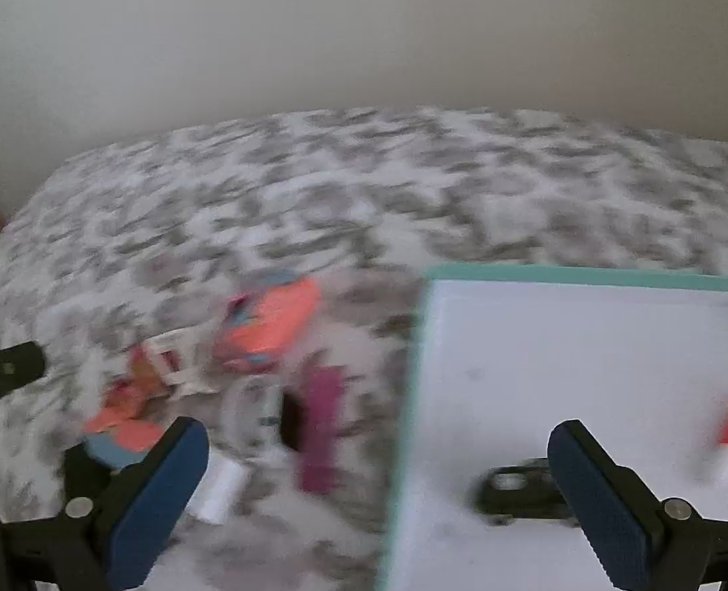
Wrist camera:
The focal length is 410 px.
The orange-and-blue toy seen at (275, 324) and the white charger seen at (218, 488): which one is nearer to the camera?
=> The white charger.
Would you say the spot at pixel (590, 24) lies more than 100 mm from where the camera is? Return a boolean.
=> True
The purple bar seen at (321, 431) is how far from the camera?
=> Approximately 238 mm.
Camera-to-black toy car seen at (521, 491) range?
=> Approximately 168 mm.
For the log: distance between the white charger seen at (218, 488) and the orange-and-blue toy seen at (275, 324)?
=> Approximately 110 mm.
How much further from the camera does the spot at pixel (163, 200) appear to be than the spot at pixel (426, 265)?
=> Approximately 153 mm.
